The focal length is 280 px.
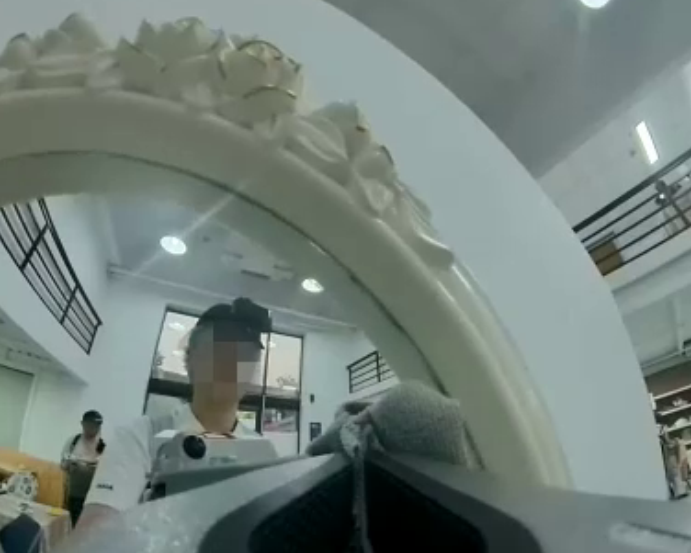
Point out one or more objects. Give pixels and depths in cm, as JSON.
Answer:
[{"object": "cloth", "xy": [410, 419], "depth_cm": 10.4}]

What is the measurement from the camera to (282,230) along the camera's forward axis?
0.153 metres

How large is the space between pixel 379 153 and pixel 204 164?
3.57 inches

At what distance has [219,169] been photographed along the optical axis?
0.135m

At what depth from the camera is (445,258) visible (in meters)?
0.144

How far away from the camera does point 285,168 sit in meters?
0.133

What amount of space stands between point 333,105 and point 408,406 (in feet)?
0.516

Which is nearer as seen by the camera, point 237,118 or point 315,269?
point 237,118

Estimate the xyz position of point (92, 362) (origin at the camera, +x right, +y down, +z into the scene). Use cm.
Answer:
(-494.3, 149.8, 412.7)

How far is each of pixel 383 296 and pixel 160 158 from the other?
138 millimetres

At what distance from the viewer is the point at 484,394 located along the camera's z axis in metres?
0.127

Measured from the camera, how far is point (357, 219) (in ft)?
0.457

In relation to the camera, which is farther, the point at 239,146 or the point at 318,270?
the point at 318,270

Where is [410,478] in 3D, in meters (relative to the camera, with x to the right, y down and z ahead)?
(0.022, 0.066, 0.075)

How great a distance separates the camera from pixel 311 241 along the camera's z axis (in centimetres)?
15.4

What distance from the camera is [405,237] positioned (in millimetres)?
141

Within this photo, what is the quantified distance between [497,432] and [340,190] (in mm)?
151
